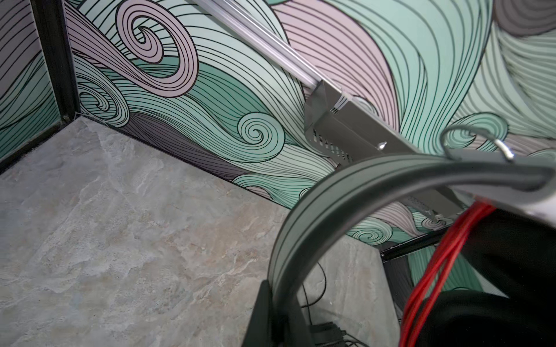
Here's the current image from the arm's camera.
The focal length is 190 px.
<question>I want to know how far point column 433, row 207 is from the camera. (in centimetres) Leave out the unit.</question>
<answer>42</answer>
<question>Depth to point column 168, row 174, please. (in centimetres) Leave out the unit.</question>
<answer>53</answer>
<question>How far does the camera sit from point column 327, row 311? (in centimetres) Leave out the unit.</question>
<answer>56</answer>
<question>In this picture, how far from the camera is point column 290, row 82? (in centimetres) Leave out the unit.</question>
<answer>43</answer>
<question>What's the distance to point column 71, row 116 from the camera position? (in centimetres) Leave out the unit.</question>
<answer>50</answer>
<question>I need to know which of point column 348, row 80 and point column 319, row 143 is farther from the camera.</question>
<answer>point column 348, row 80</answer>
